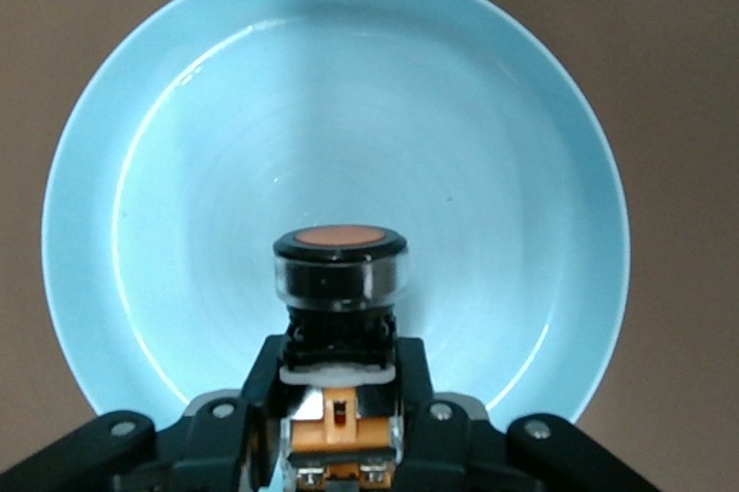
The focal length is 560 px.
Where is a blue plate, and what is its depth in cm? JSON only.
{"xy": [314, 90], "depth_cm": 18.4}
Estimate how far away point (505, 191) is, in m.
0.184
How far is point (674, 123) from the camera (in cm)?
18.4
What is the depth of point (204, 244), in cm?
19.1
